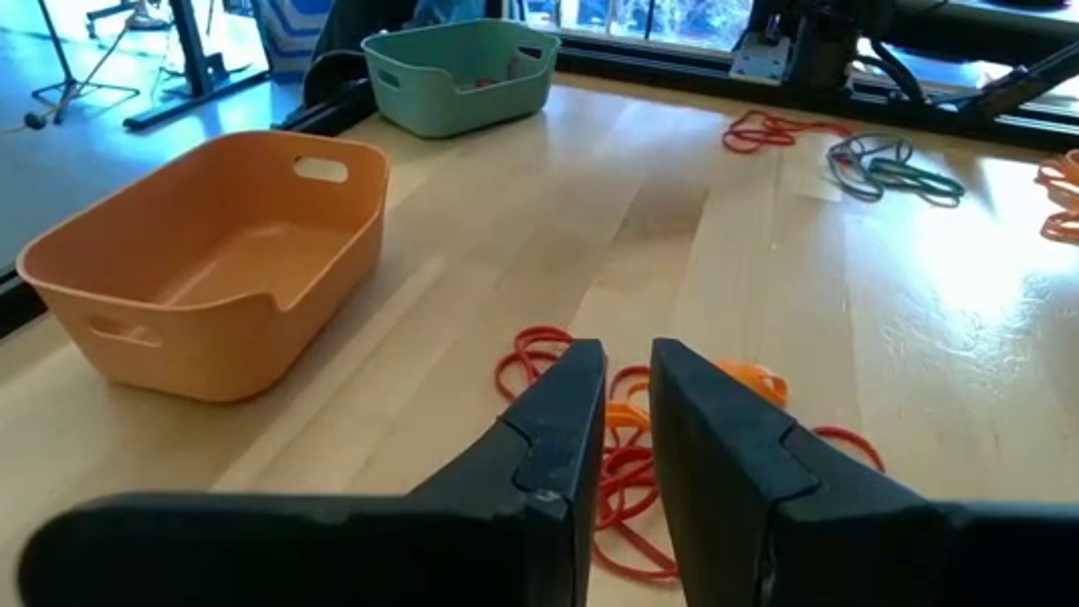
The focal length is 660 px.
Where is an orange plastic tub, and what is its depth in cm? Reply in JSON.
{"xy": [196, 277], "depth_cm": 33.5}
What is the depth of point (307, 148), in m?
0.35
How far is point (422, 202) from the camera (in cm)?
42.3
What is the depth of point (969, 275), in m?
0.39
